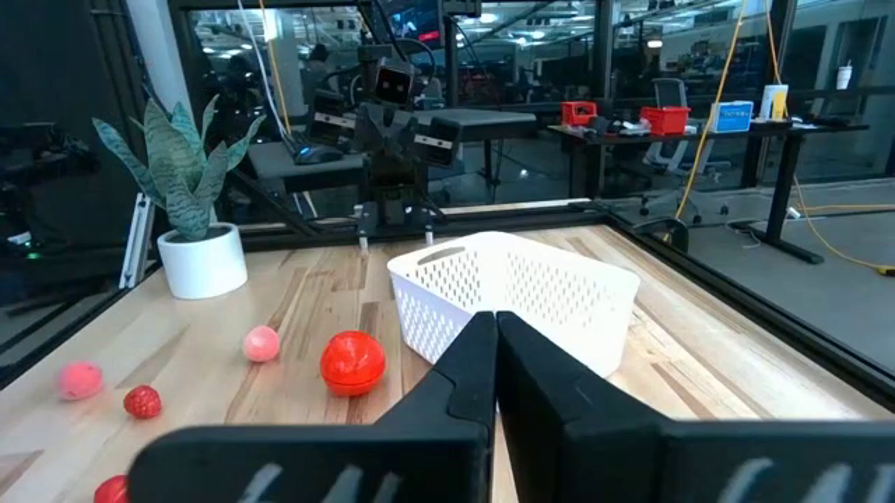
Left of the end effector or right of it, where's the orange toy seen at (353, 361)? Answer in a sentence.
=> Measured against the claw, the orange toy seen at (353, 361) lies left.
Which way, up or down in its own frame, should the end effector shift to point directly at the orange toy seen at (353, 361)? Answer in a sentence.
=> In the tool frame, the vertical direction toward the orange toy seen at (353, 361) is down.
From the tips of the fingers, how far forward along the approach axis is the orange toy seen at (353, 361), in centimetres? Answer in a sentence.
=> The forward offset of the orange toy seen at (353, 361) from the gripper's fingertips along the gripper's pointing direction is 21.8 centimetres.
